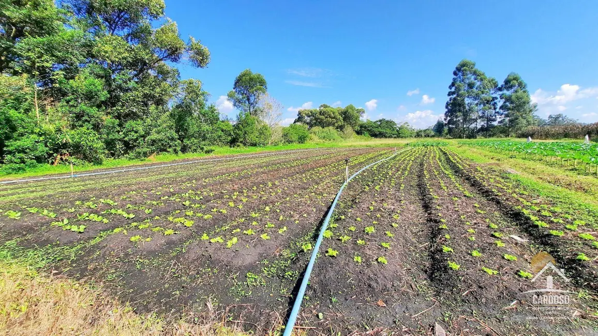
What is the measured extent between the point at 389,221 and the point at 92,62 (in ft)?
63.8

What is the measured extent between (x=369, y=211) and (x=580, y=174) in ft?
33.8

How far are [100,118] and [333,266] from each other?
670 inches

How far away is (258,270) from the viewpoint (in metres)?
3.03

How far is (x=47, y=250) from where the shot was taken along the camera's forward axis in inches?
137

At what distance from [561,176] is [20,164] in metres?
23.4

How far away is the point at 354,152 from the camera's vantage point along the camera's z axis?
74.9ft

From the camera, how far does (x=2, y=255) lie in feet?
10.9

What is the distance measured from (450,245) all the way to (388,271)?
133 cm

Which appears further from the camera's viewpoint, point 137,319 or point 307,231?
point 307,231

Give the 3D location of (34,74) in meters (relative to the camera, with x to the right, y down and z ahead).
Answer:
(-13.97, -4.93, 11.70)

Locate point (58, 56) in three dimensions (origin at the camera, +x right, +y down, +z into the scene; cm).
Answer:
(-1307, -609, 1205)

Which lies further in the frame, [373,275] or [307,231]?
[307,231]

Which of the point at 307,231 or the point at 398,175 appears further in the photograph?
the point at 398,175

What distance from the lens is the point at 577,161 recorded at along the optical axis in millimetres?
11750

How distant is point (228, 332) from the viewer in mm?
2041

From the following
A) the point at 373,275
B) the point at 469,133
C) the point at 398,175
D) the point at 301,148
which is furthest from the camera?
the point at 469,133

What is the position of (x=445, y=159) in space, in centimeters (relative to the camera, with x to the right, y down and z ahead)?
(1006, -59, 1526)

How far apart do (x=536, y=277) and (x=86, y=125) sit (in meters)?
18.7

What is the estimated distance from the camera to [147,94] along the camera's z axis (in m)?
16.5

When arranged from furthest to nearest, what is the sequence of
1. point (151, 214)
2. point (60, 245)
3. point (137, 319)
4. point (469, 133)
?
point (469, 133), point (151, 214), point (60, 245), point (137, 319)

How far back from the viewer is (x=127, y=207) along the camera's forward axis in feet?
17.6

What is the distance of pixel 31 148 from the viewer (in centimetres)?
1076
